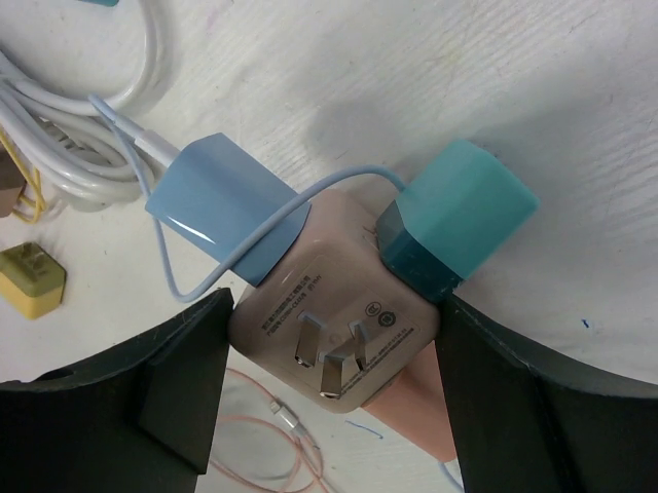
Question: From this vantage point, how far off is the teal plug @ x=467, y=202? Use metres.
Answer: Roughly 0.115 m

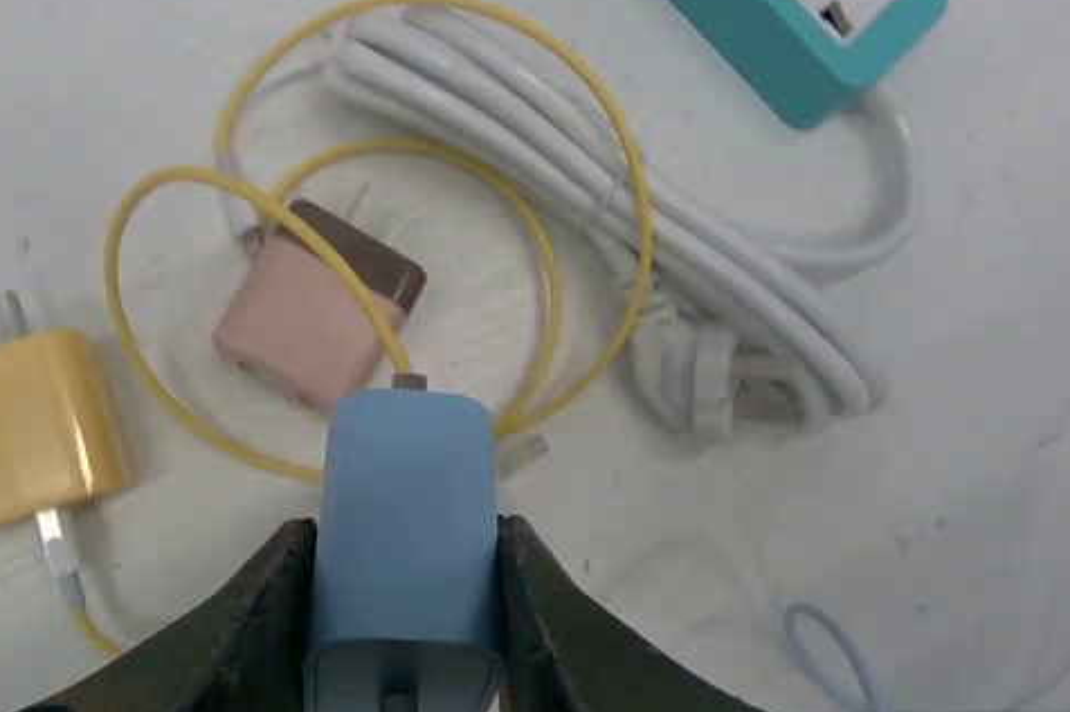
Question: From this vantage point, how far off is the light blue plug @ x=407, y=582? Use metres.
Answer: Roughly 0.121 m

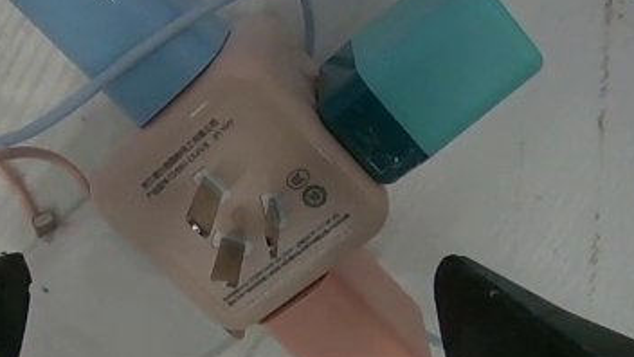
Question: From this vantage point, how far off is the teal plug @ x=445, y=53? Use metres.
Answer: Roughly 0.150 m

